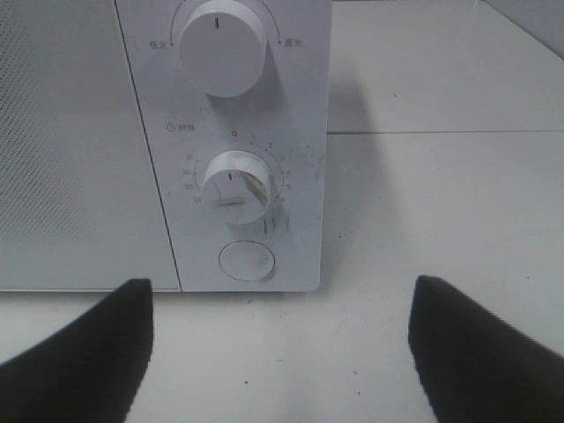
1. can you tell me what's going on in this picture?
a white appliance, which looks like a microwave, sits on a pale surface with its control panel facing the camera. two round dials and a flat round shape run down the panel. two dark, blurry gripper fingers poke in from the bottom corners.
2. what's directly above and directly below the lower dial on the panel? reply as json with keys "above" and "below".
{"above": "a larger round dial", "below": "a flat round button shape"}
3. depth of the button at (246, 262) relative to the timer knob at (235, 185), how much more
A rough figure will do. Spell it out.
Six centimetres
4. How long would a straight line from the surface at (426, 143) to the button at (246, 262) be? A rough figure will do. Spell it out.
Thirty centimetres
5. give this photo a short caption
gripper facing a white microwave's control panel
